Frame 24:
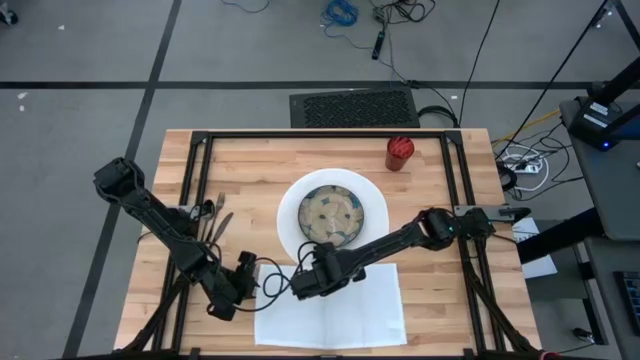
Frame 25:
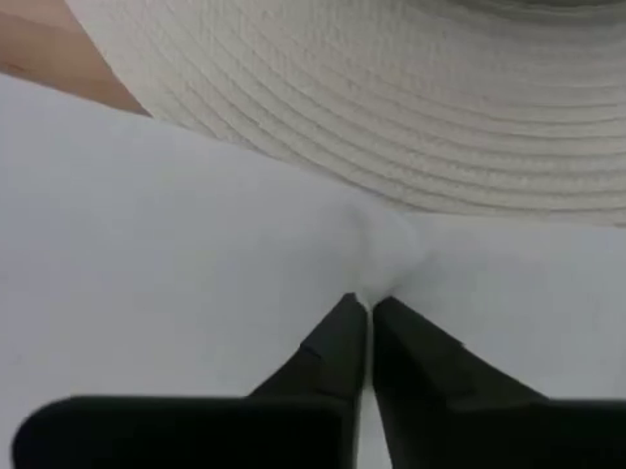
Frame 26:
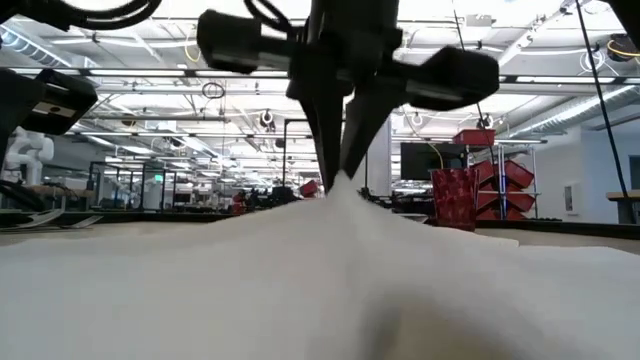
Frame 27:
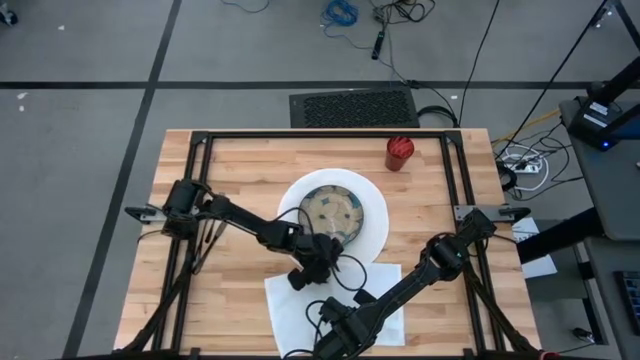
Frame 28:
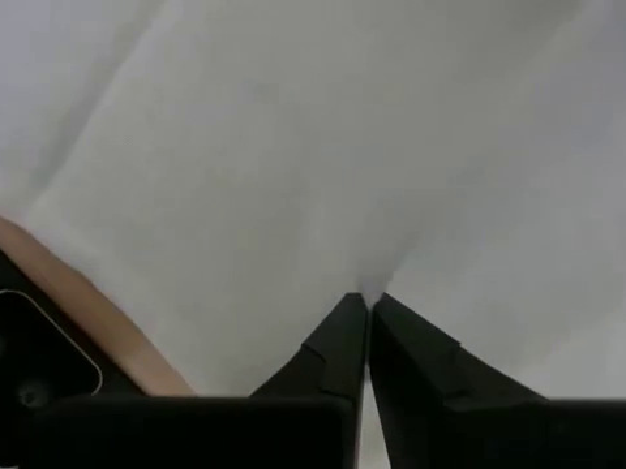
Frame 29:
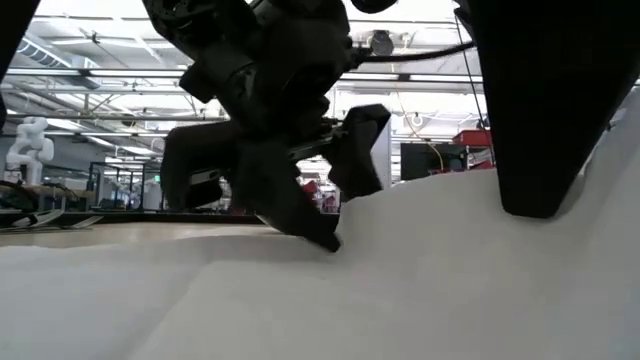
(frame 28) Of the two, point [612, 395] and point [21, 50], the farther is point [612, 395].
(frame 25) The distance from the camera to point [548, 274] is 142 millimetres.
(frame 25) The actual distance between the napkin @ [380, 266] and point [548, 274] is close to 58 millimetres.
